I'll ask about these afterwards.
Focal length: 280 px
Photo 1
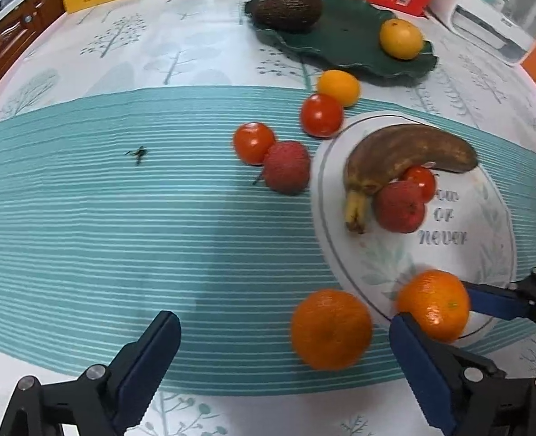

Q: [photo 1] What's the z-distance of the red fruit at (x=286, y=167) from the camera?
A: 15.8 cm.
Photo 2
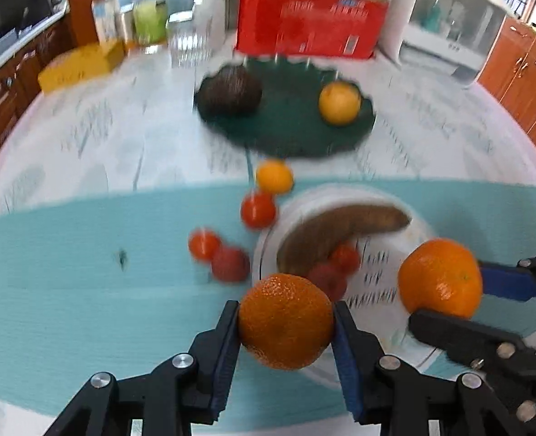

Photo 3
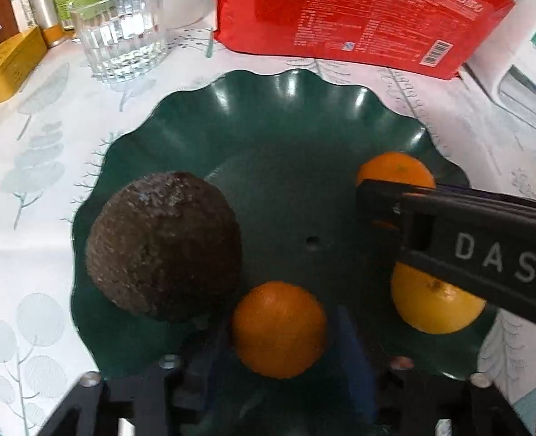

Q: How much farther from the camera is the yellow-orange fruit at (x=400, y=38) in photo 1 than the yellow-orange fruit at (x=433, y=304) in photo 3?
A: 13.9 cm.
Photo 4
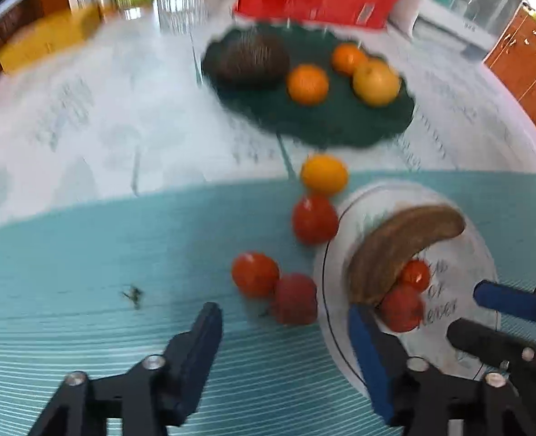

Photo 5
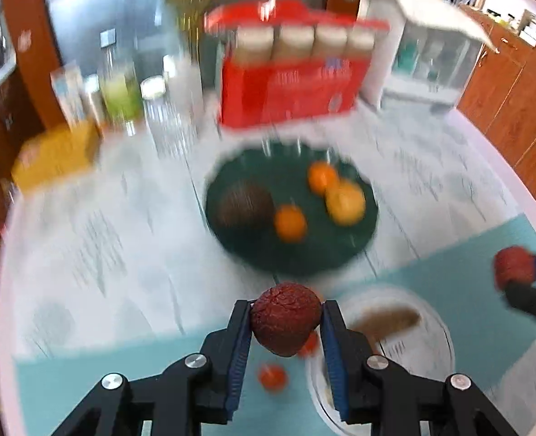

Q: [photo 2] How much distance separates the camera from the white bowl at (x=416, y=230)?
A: 26.8 cm.
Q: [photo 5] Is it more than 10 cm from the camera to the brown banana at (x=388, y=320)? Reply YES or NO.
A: YES.
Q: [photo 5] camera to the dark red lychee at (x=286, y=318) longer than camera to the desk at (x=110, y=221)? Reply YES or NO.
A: NO.
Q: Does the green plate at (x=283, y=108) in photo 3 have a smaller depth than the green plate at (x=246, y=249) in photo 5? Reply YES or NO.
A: YES.
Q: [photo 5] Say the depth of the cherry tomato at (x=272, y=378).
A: 24.8 cm.
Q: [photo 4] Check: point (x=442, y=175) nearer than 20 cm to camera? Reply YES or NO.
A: NO.
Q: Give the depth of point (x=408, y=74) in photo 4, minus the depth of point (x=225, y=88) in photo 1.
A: 13.5 cm.
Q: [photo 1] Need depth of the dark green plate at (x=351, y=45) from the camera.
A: 26.8 cm.
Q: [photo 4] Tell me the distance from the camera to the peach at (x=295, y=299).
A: 15.4 cm.
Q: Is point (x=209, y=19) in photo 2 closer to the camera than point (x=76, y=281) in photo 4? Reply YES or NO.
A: NO.
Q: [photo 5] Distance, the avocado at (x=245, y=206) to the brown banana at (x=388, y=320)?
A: 21.3 cm.
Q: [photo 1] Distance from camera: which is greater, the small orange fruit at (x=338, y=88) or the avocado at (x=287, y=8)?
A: The avocado.
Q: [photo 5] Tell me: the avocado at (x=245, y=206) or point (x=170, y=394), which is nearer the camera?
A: Point (x=170, y=394).
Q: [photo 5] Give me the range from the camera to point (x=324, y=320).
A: 10.4 cm.
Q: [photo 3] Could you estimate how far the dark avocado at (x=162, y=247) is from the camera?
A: 9.0 cm.
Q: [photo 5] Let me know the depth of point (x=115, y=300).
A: 30.5 cm.
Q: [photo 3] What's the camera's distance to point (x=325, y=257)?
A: 14.4 cm.
